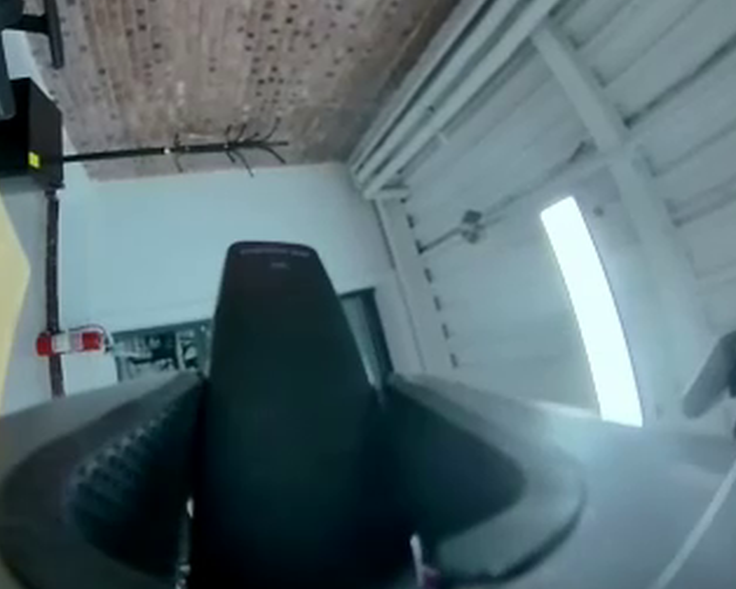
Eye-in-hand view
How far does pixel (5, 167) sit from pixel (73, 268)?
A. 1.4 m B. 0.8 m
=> A
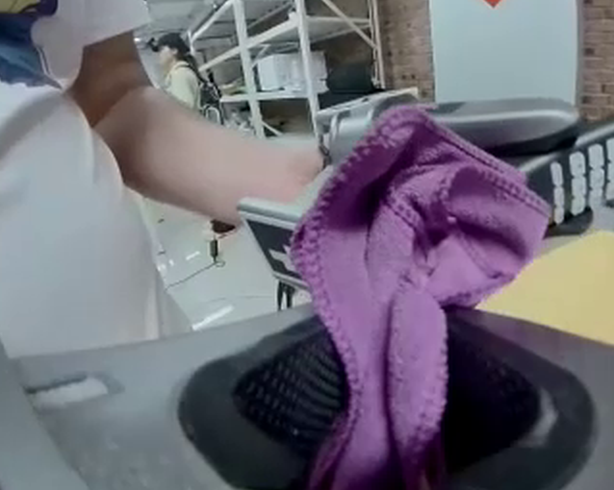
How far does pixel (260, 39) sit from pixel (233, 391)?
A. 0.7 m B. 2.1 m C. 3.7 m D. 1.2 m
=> B
